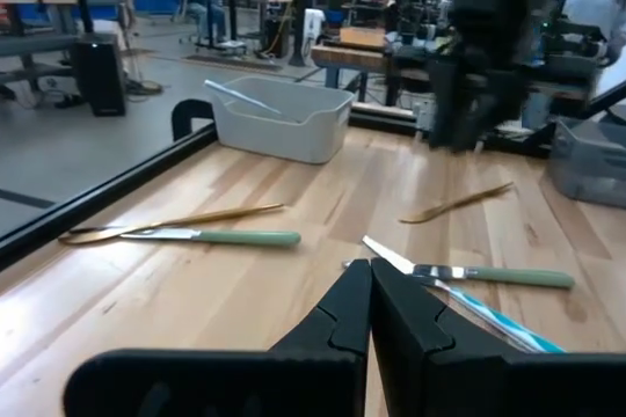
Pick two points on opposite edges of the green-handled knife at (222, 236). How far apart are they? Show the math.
Actual size ≈ 16.9 cm
Endpoints: (127, 233), (299, 239)
Apparent size = √((299 - 127)² + (239 - 233)²) = 172 px
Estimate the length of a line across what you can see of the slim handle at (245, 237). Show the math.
Actual size ≈ 10.4 cm
Endpoints: (194, 236), (300, 239)
Apparent size = √((300 - 194)² + (239 - 236)²) = 106 px
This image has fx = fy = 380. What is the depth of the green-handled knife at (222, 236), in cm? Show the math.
Distance from the camera = focal length × actual size / apparent size = 380 × 16.9 / 172 = 37.3 cm
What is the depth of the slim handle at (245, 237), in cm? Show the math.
Distance from the camera = focal length × actual size / apparent size = 380 × 10.4 / 106 = 37.3 cm
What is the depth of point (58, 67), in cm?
343.1
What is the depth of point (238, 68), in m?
4.525
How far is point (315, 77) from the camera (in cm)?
409.0
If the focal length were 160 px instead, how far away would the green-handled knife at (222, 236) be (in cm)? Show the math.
Distance from the camera = focal length × actual size / apparent size = 160 × 16.9 / 172 = 15.7 cm
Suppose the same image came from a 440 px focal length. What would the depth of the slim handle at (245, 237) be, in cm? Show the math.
Distance from the camera = focal length × actual size / apparent size = 440 × 10.4 / 106 = 43.2 cm
